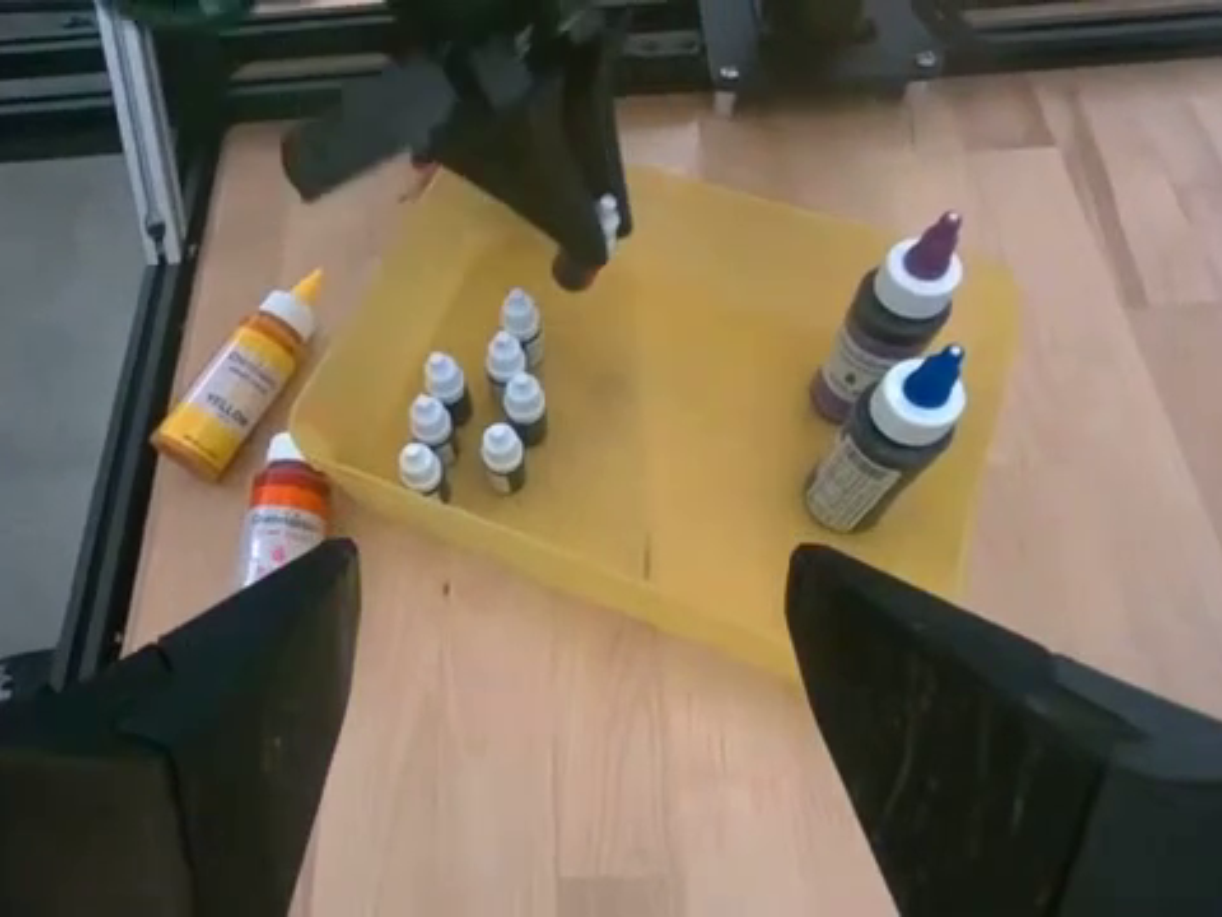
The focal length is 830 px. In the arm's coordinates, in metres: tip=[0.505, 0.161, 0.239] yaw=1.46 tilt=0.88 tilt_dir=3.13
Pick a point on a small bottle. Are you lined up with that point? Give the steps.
Small bottle: pixel (897, 317)
Going straight down, the gripper lands at: (598, 808)
Gap right in the picture ≈ 0.122 m
Gap up in the picture ≈ 0.161 m
Picture right, in the arm's axes = (cos(yaw), sin(yaw)) = (cos(1.46), sin(1.46)) = (0.111, 0.994)
Picture up, in the arm's axes = (-sin(yaw), cos(yaw)) = (-0.994, 0.111)
Move = gap right · picture right + gap up · picture up = 0.122 · (0.111, 0.994) + 0.161 · (-0.994, 0.111) = (-0.146, 0.139) m
New position = tip + move = (0.505, 0.161) + (-0.146, 0.139) = (0.359, 0.300) m
Distance to move = √((-0.146)² + 0.139²) = 0.202 m
Lined up (within 0.02 m)? 0.202 ≥ 0.02, so no
